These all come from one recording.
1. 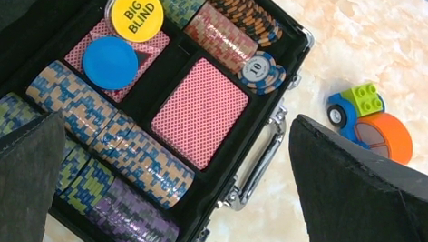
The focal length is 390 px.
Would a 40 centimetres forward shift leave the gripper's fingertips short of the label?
No
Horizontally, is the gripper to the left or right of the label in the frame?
right
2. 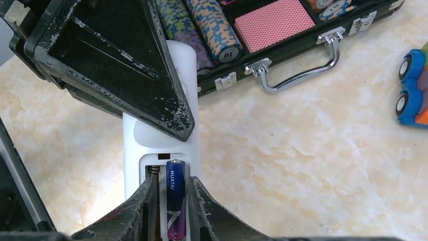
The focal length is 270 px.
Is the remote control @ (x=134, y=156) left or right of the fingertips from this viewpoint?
left
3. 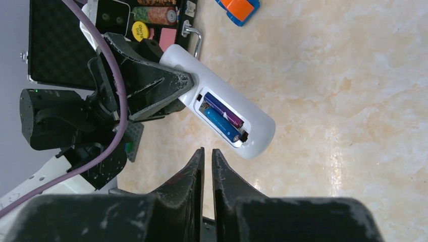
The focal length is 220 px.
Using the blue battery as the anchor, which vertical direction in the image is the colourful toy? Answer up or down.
up
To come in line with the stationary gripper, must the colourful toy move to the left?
Yes
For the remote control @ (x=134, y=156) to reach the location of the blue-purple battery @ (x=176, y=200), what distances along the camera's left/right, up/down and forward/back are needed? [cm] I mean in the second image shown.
right 2.3, then down 2.3, then back 0.4
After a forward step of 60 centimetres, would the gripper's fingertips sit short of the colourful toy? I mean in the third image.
No
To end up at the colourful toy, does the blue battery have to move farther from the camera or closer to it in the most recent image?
farther
